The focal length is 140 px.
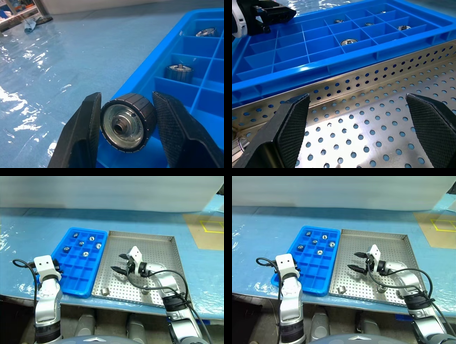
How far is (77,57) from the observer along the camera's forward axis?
1.130 ft

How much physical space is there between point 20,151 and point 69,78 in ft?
0.486

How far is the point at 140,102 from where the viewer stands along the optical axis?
94 millimetres

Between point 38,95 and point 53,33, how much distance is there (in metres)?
0.398

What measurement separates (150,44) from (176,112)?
10.10 inches

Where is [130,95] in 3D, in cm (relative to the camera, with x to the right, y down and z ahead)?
(1.3, 0.8, 10.0)

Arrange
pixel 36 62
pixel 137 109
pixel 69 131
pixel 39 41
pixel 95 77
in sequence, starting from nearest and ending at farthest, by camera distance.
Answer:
pixel 69 131 → pixel 137 109 → pixel 95 77 → pixel 36 62 → pixel 39 41

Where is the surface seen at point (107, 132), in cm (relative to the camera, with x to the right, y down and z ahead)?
(-0.3, 3.6, 10.1)

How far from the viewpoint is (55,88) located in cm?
27.0

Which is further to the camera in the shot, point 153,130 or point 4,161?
point 4,161

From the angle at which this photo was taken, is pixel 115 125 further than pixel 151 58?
No

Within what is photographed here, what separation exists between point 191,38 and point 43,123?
0.253 meters

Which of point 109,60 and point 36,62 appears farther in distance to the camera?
point 36,62

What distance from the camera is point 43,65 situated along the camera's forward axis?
0.368 m

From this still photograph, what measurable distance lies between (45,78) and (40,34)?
406 mm

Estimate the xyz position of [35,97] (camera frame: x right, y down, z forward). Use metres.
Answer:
(-0.149, 0.025, 0.263)

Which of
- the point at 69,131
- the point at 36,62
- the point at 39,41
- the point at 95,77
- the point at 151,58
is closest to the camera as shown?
the point at 69,131

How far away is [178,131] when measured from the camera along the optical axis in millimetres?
64

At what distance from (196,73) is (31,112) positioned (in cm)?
26.5

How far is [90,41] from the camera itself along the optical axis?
0.402 metres

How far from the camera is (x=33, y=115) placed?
0.743 feet

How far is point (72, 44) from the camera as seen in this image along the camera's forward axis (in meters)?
0.423

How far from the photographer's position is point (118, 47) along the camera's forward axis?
33.0 cm
